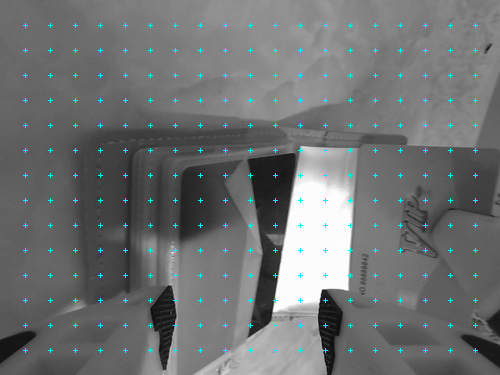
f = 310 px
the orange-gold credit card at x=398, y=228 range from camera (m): 0.15
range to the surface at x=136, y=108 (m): 0.09
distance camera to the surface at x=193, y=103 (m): 0.10
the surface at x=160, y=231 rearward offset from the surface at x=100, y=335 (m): 0.02
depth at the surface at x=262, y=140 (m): 0.12
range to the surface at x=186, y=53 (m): 0.10
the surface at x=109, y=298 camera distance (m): 0.10
